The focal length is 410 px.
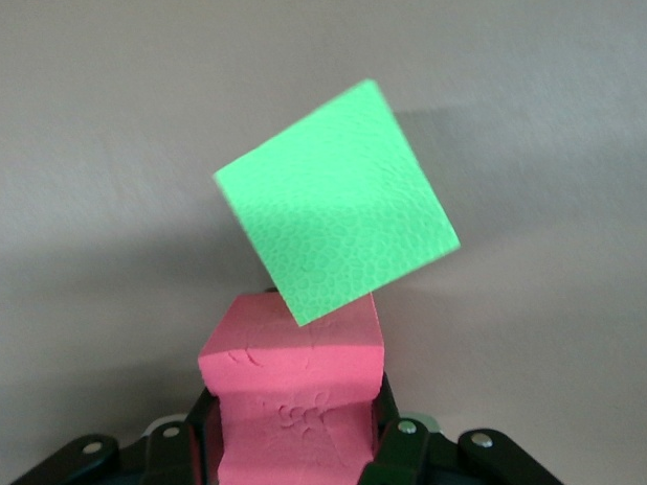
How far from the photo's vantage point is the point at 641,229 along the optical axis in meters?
0.176

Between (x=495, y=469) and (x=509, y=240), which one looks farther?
(x=509, y=240)

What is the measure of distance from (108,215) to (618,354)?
10.10 inches

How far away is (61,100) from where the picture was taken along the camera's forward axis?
20.4 cm

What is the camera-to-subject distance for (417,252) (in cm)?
12.7

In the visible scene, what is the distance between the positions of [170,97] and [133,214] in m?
0.061

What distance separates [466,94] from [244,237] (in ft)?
0.401

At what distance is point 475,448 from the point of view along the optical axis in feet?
0.335

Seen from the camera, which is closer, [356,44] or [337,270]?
[337,270]

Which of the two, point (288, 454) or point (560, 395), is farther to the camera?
point (560, 395)

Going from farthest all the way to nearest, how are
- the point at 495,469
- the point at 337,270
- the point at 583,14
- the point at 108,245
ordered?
the point at 108,245 → the point at 583,14 → the point at 337,270 → the point at 495,469

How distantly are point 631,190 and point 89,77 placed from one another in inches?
10.21

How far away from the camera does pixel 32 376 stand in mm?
226

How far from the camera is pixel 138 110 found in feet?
0.653

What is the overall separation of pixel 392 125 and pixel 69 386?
0.733ft

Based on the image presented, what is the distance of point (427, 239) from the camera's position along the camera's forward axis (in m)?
0.126

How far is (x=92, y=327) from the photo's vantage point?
217 millimetres

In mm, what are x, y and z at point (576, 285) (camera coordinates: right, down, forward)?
(115, 20, 183)

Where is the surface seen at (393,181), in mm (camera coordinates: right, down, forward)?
(21, -19, 125)

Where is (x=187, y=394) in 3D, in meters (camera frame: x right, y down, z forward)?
(-0.072, 0.081, 0.215)

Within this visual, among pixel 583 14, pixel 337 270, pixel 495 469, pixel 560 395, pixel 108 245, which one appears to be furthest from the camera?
pixel 108 245

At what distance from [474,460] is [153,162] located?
0.607 ft

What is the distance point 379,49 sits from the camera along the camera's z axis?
7.13 inches
